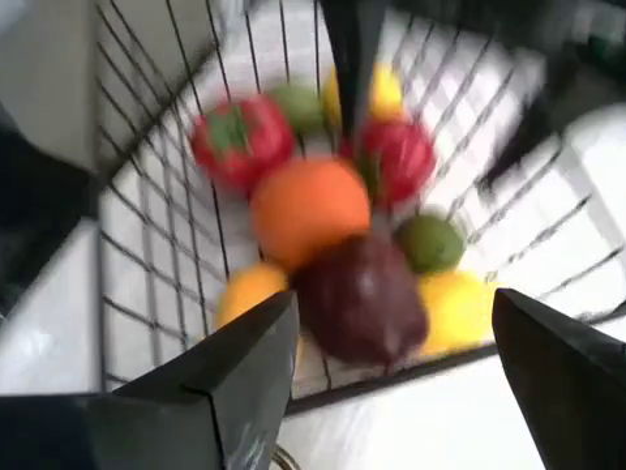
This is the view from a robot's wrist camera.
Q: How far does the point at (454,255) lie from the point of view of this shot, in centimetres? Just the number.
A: 28.1
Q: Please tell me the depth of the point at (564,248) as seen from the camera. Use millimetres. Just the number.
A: 313
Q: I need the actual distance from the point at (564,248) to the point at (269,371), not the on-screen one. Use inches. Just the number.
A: 12.1
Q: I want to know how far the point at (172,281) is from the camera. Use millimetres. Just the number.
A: 300
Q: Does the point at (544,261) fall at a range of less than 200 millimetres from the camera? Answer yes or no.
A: no
